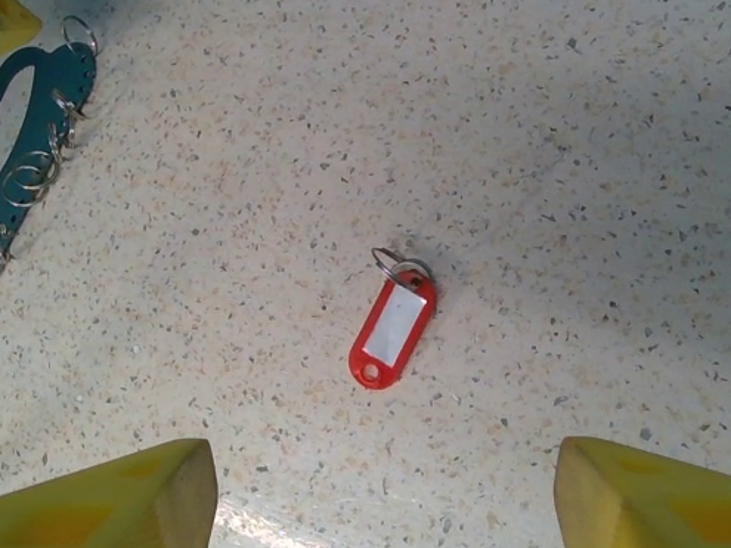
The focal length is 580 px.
How far away does the spot at (476, 499) sit from the point where this was shot? Roughly is fine.
=> 210mm
Depth to the spot at (607, 278), please. Roughly is fine.
=> 202mm
How far back from the lens is the spot at (570, 203)? Roughly is fine.
=> 209mm
I'd like the distance from the camera to the spot at (142, 34). Roughly is fine.
=> 301mm
Tell me how far into the scene the spot at (297, 28) sits, measured from the camera. Roughly is fine.
=> 264mm
Checking: how far is the spot at (356, 265) from my camera right now? Roughly is fine.
=> 239mm
how far away is the spot at (400, 146) from the camera in this shot
Roughly is fine.
=> 237mm
Estimate how far the spot at (142, 34) lies from the spot at (297, 28) in the physical scene. Roughly is fine.
=> 95mm
